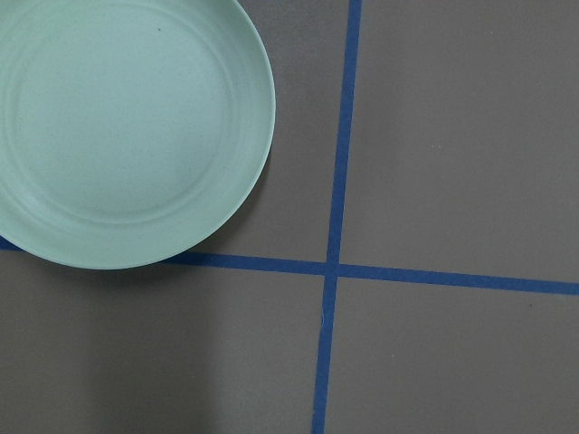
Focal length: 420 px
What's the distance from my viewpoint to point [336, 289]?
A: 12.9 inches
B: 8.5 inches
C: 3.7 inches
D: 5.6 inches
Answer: A: 12.9 inches
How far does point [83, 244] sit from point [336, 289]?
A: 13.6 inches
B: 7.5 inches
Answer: B: 7.5 inches
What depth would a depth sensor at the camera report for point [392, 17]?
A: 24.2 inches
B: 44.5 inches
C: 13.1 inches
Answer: C: 13.1 inches
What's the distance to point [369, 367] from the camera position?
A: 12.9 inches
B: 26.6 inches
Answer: A: 12.9 inches
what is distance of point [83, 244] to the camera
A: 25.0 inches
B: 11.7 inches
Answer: B: 11.7 inches
